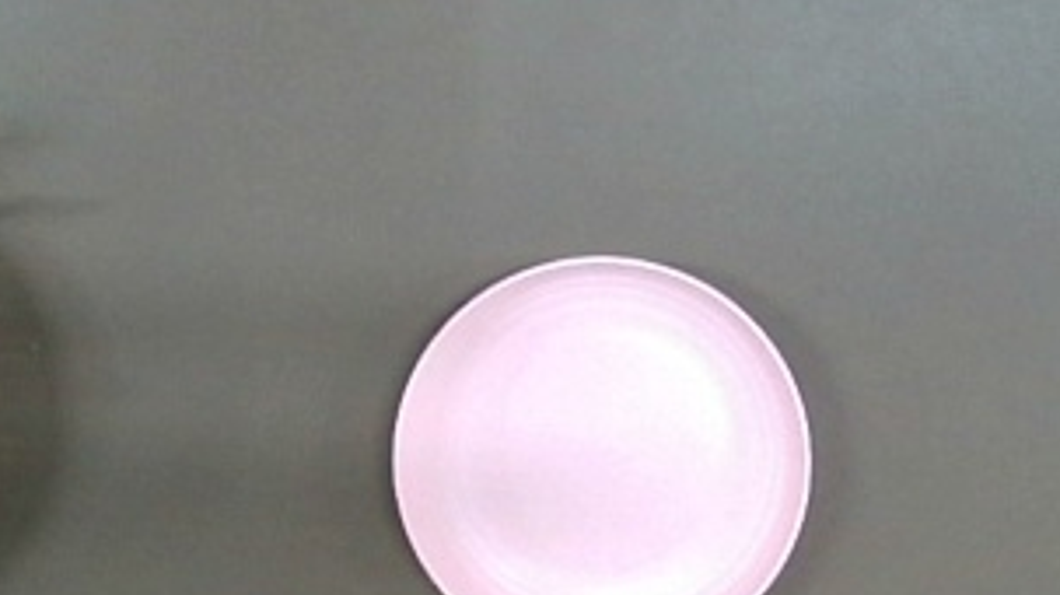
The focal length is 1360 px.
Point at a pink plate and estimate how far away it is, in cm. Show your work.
Pixel: (606, 463)
Edge pixels: (393, 462), (809, 462)
Size in the image = 809 - 393 = 416 px
Actual size ≈ 19.7 cm
Distance = focal length × actual size / size in the image = 1360 × 19.7 / 416 = 64.4 cm
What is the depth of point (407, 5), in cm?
64.7
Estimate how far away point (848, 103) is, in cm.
64.7
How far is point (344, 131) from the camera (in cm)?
65.2
